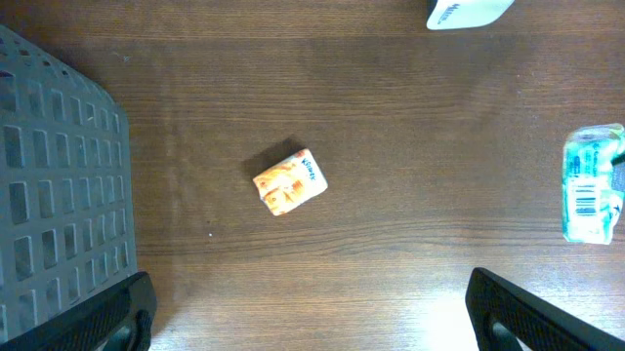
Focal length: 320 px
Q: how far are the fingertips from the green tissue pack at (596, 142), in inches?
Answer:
8.9
